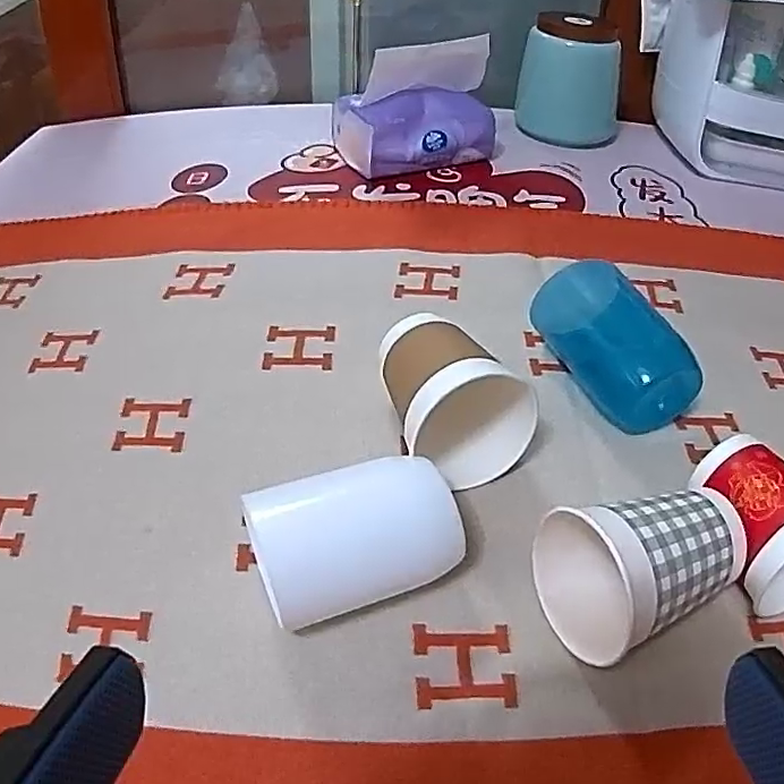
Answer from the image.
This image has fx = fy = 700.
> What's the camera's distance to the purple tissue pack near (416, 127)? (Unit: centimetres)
59.5 centimetres
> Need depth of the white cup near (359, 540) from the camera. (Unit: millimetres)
297 millimetres
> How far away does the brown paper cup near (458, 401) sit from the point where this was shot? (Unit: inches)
13.9 inches
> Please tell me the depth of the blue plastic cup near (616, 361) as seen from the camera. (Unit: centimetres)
39.4 centimetres
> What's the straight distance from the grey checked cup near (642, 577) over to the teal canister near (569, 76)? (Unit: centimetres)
56.6 centimetres
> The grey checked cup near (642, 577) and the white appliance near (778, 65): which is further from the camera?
The white appliance
